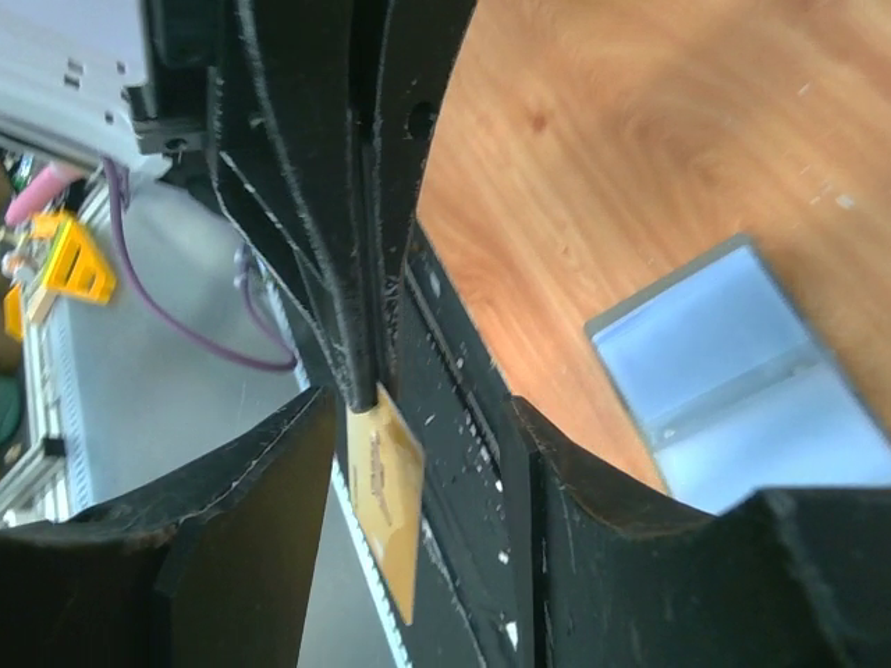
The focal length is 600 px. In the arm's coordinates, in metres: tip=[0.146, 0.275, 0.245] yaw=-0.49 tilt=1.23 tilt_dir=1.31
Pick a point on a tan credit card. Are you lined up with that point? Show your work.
Tan credit card: pixel (384, 444)
Where the gripper would land, going straight down: (648, 458)
Error right in the picture ≈ -0.021 m
Error up in the picture ≈ -0.008 m (measured parallel to the ground, though from here the point appears above the landing spot)
Picture right, in the arm's axes = (cos(yaw), sin(yaw)) = (cos(-0.49), sin(-0.49)) = (0.882, -0.471)
Picture up, in the arm's axes = (-sin(yaw), cos(yaw)) = (0.471, 0.882)
Move = error right * picture right + error up * picture up = -0.021 * (0.882, -0.471) + (-0.008) * (0.471, 0.882) = (-0.022, 0.003) m
New position = tip + move = (0.146, 0.275) + (-0.022, 0.003) = (0.124, 0.278) m
Length of the move = sqrt((-0.022)^2 + 0.003^2) = 0.022 m
Lined up (within 0.02 m)? 0.022 >= 0.02, so no
